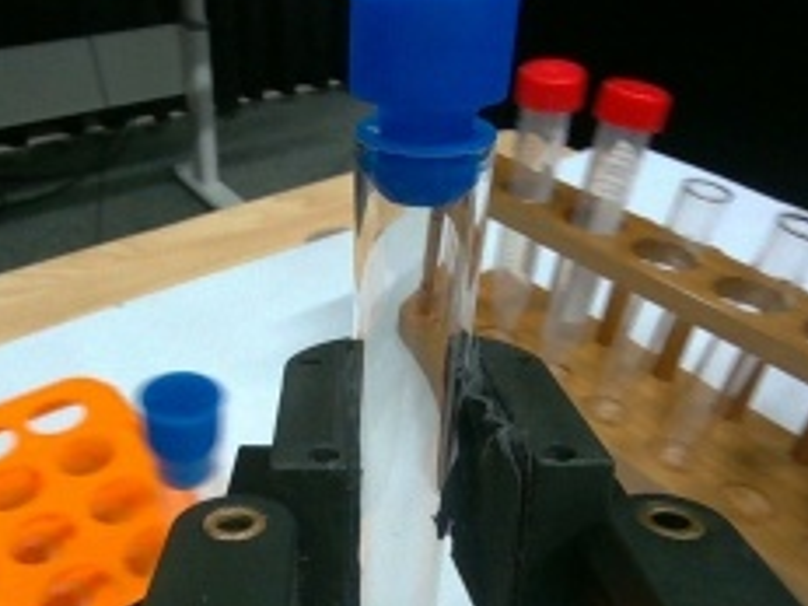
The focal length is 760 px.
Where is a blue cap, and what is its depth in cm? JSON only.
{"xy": [431, 19], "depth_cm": 5.8}
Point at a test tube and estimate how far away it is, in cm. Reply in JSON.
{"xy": [550, 78], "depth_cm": 25.4}
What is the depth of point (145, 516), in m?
0.207
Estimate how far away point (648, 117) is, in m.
0.245
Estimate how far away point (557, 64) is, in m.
0.261
